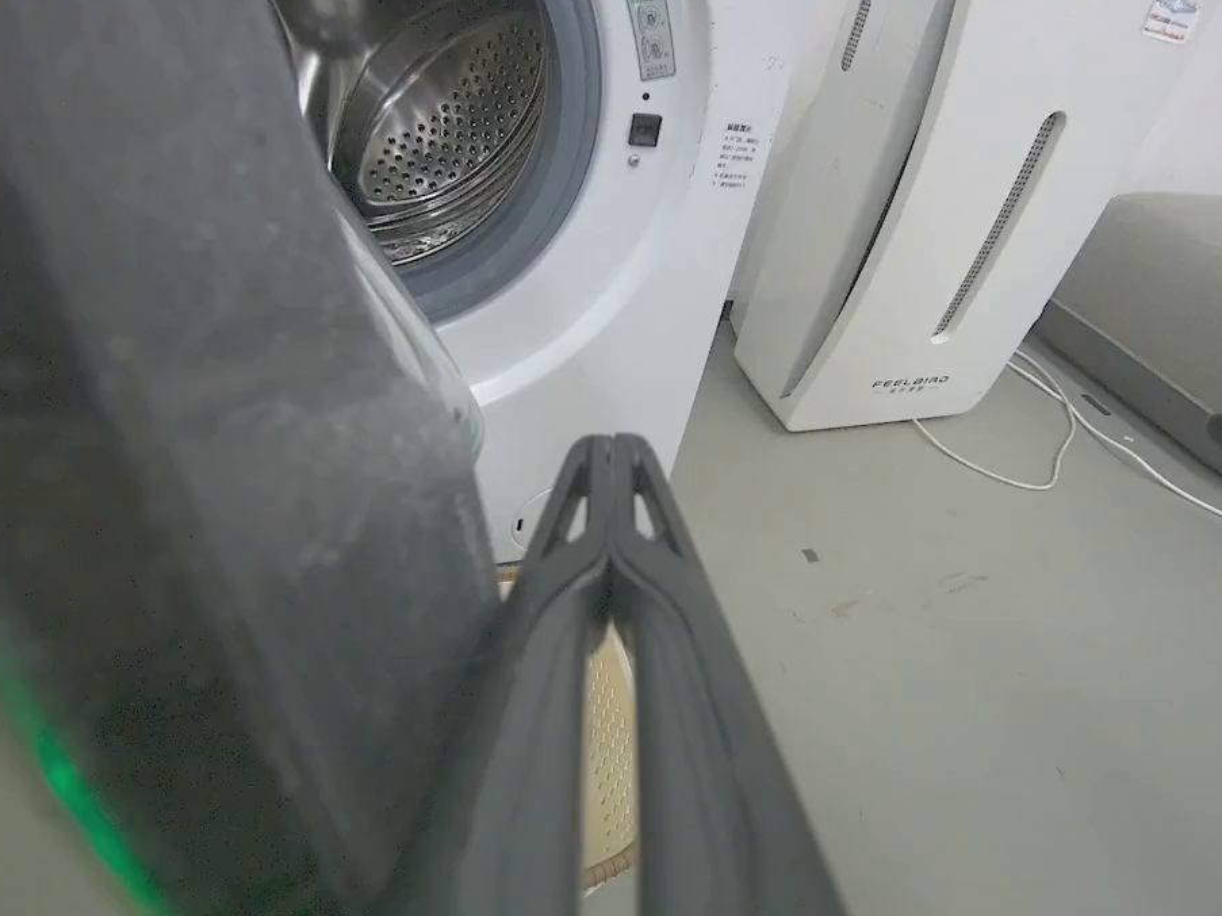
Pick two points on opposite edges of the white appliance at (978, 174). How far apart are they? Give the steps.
Physical size ≈ 41.3 cm
Opposite edges: (810, 104), (1094, 222)
Apparent size = √((1094 - 810)² + (222 - 104)²) = 308 px
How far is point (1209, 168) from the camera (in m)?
1.24
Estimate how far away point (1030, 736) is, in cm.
68.4
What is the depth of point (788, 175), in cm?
101.2
